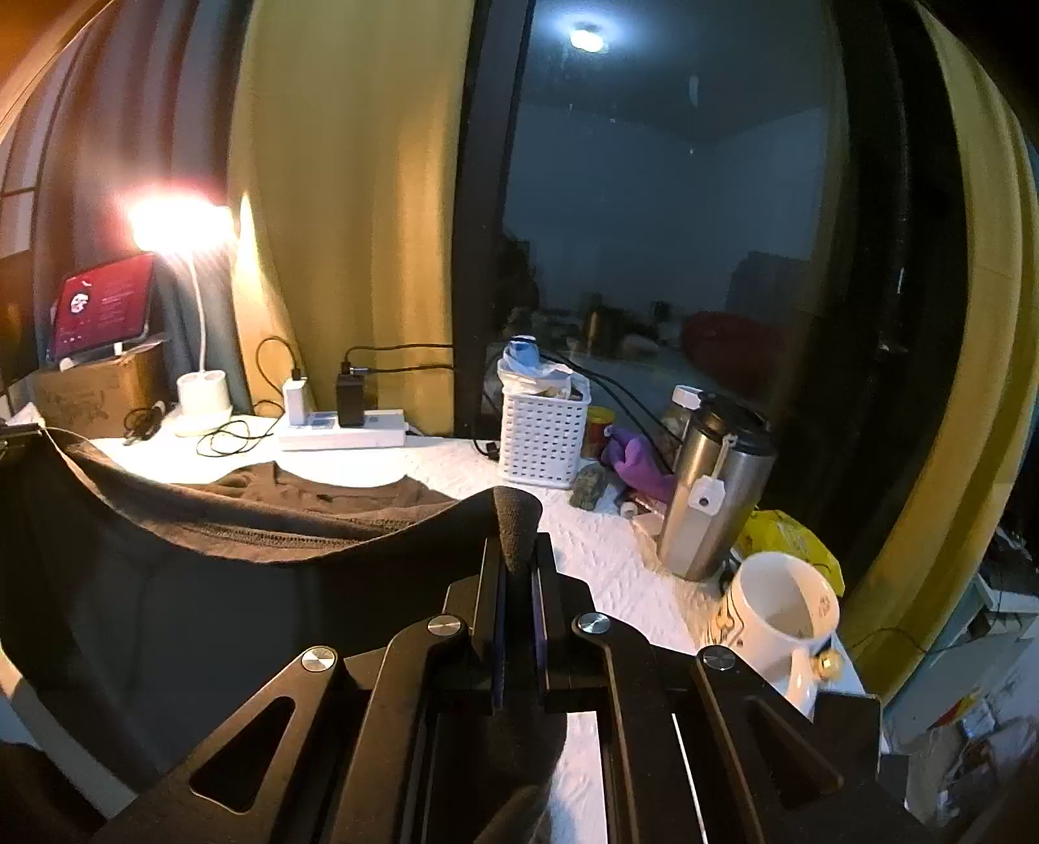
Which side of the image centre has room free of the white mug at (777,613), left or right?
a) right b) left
b
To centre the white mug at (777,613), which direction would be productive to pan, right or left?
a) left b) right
b
